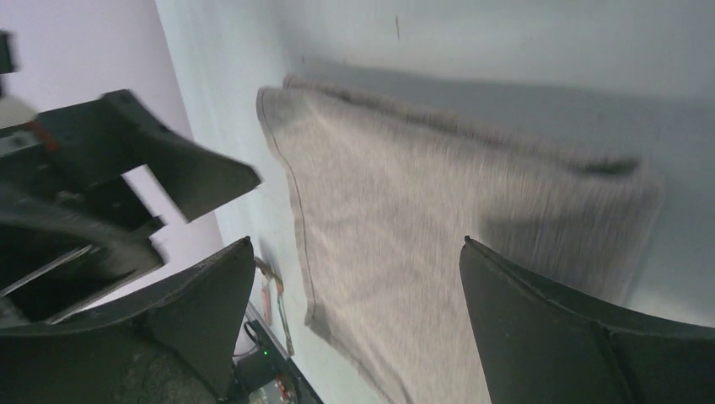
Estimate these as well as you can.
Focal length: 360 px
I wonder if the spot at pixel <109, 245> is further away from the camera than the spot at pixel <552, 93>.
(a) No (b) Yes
b
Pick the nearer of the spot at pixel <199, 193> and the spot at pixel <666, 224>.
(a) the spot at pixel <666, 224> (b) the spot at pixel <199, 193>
a
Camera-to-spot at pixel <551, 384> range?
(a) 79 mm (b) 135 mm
a
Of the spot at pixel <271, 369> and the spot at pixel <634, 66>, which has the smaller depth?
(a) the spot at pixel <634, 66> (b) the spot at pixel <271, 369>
a
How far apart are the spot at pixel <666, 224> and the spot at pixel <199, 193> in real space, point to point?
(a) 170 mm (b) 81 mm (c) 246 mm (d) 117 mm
c
